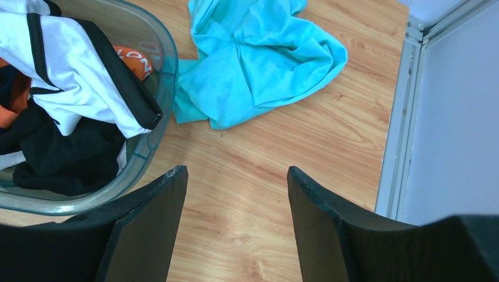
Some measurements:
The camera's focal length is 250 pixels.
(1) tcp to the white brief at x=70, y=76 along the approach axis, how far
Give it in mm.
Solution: 127 mm
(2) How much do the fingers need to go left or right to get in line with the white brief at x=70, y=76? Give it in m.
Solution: left by 0.17 m
